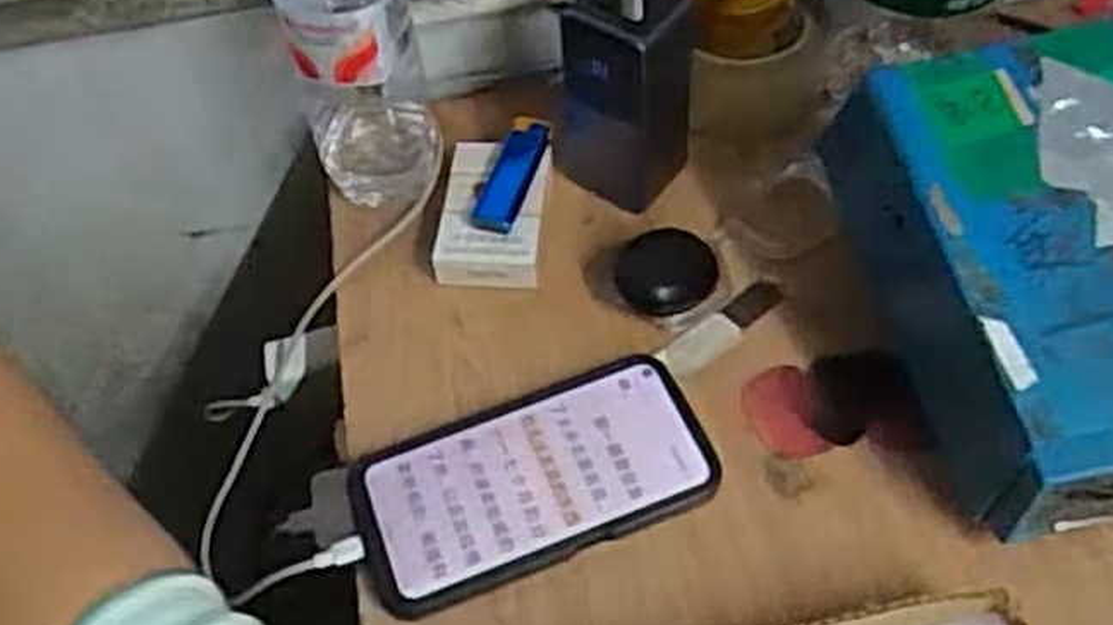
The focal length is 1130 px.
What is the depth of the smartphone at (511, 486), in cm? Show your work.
Opposite edges: (364, 560), (704, 430)
Real size across the line of sight ≈ 17.0 cm
Size in the image = sqrt((704 - 364)^2 + (560 - 430)^2) = 364 px
Distance = focal length * real size / size in the image = 1130 * 17.0 / 364 = 52.8 cm
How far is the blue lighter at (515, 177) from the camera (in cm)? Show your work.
Opposite edges: (534, 120), (485, 231)
Real size across the line of sight ≈ 6.8 cm
Size in the image = sqrt((534 - 485)^2 + (231 - 120)^2) = 121 px
Distance = focal length * real size / size in the image = 1130 * 6.8 / 121 = 63.5 cm
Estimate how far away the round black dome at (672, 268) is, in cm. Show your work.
Opposite edges: (612, 273), (720, 273)
Real size across the line of sight ≈ 5.7 cm
Size in the image = 720 - 612 = 108 px
Distance = focal length * real size / size in the image = 1130 * 5.7 / 108 = 59.6 cm
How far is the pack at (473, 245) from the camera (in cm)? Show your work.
Opposite edges: (491, 142), (491, 287)
Real size across the line of sight ≈ 8.2 cm
Size in the image = 287 - 142 = 145 px
Distance = focal length * real size / size in the image = 1130 * 8.2 / 145 = 63.9 cm
